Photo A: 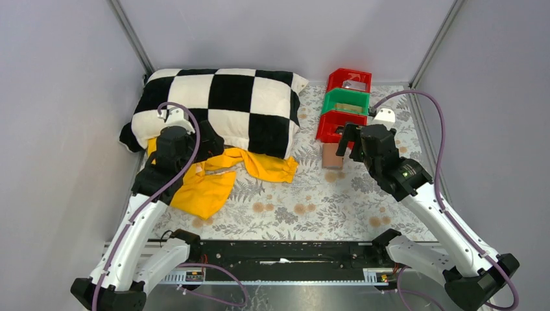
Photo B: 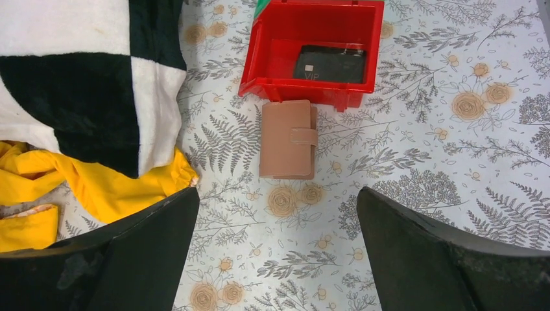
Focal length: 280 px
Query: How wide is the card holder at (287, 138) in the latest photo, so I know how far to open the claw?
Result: About 3.1 inches.
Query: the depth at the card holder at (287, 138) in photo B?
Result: Somewhere near 14.8 inches.
